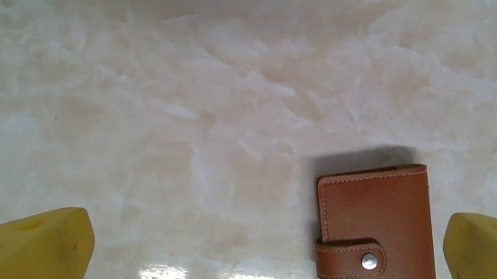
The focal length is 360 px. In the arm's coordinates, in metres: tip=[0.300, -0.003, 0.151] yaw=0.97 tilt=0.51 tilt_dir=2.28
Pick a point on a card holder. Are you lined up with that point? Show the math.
Card holder: at (375, 240)
Where the gripper would land: (238, 159)
Error right in the image ≈ 0.084 m
Error up in the image ≈ -0.049 m
Image right, in the arm's axes = (cos(yaw), sin(yaw)) = (cos(0.97), sin(0.97)) = (0.565, 0.825)
Image up, in the arm's axes = (-sin(yaw), cos(yaw)) = (-0.825, 0.565)
Move = error right * image right + error up * image up = 0.084 * (0.565, 0.825) + (-0.049) * (-0.825, 0.565) = (0.088, 0.042) m
Target = tip + move = (0.300, -0.003) + (0.088, 0.042) = (0.388, 0.039) m
Length of the move = sqrt(0.088^2 + 0.042^2) = 0.098 m
Lined up (within 0.02 m)? 0.098 >= 0.02, so no
